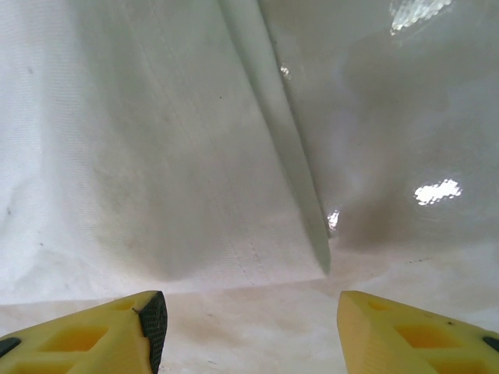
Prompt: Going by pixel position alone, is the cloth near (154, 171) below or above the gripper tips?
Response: above

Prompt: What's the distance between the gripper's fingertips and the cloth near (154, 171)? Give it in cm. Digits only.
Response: 5.5

